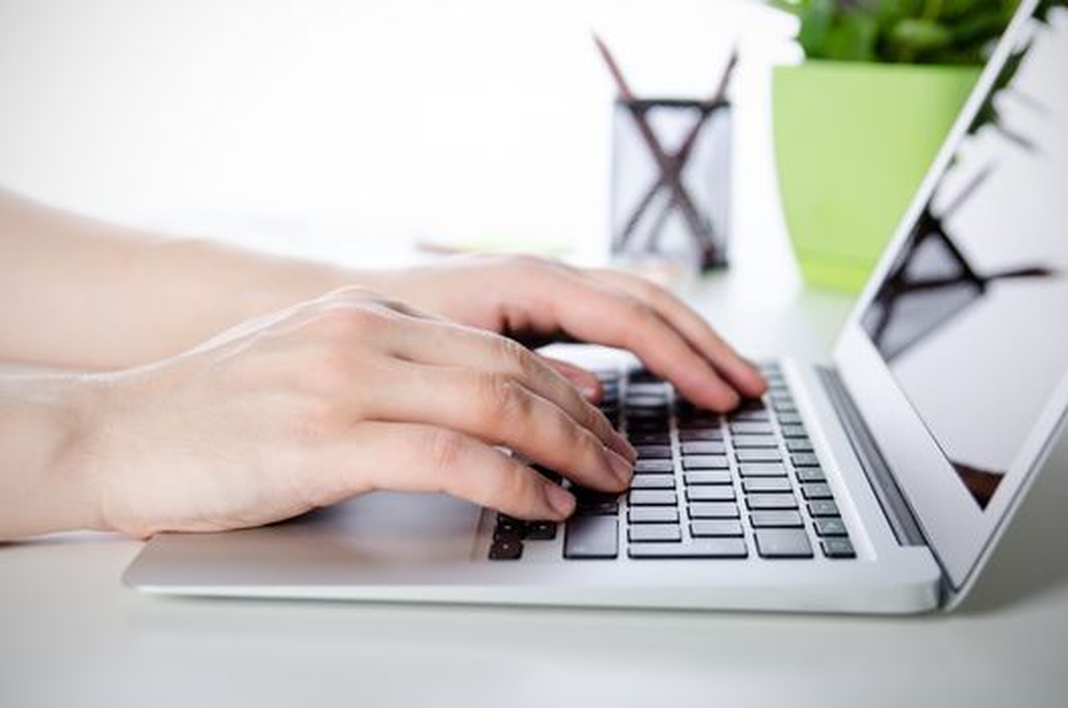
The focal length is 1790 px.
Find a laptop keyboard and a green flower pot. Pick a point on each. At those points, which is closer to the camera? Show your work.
Laptop keyboard: at (696, 482), depth: about 56.8 cm
Green flower pot: at (856, 156), depth: about 88.2 cm
Compare the depths: 56.8 < 88.2
Closer to the camera: laptop keyboard
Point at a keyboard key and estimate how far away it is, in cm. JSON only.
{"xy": [692, 549], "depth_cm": 51.2}
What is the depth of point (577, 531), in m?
0.525
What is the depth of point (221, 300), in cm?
71.2
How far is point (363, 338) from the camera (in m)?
0.540
